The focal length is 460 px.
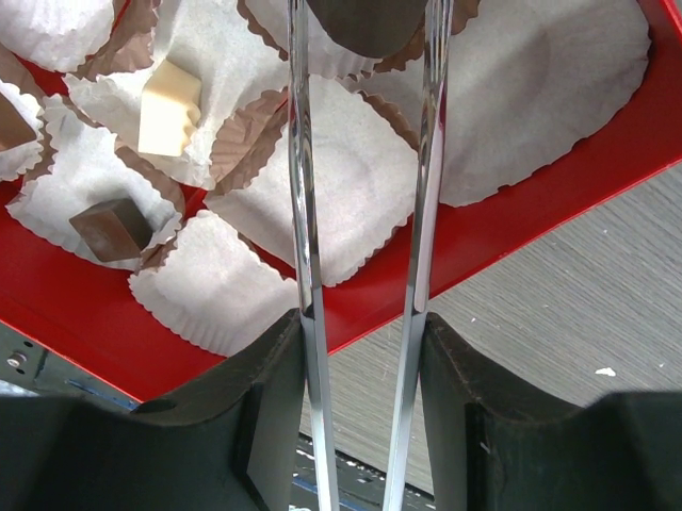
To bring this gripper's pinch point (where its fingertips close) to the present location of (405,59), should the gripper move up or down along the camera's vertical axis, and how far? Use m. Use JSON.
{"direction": "up", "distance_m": 0.079}

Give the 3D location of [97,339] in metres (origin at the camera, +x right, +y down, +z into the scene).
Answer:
(-0.116, 0.040, 0.226)

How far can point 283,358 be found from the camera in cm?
10.2

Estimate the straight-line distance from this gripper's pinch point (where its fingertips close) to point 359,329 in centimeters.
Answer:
2.2

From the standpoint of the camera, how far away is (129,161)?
0.191 metres

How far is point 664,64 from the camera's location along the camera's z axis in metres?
0.125

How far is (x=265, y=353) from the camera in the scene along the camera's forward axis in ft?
0.335

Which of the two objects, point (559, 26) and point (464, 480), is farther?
point (559, 26)

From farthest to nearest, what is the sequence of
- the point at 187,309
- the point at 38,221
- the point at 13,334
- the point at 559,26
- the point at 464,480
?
the point at 13,334 → the point at 187,309 → the point at 38,221 → the point at 559,26 → the point at 464,480

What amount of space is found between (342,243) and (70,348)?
132 millimetres

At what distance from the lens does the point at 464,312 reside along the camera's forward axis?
0.779ft

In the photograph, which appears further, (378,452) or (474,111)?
(378,452)

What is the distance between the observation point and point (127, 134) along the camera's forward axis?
7.28 inches

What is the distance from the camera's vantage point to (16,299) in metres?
0.209

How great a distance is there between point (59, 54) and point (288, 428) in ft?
0.525

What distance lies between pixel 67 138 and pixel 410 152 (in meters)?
0.140

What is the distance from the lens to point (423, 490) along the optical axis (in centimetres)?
36.7

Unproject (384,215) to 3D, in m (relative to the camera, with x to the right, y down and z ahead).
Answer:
(0.019, -0.017, 0.194)

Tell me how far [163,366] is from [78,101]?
131 millimetres

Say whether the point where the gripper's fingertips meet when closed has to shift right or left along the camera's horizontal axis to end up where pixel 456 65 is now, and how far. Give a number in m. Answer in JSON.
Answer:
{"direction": "right", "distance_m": 0.032}

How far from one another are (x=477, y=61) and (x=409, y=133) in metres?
0.033

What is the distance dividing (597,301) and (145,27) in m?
0.220

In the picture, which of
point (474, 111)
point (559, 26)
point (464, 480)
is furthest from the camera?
point (474, 111)

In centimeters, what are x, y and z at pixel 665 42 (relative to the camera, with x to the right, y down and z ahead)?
(9.2, -6.1, 12.4)

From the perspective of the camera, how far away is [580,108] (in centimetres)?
14.7

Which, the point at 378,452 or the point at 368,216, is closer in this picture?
the point at 368,216

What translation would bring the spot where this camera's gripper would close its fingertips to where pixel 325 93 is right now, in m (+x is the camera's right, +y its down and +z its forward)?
(-0.012, -0.078, 0.017)
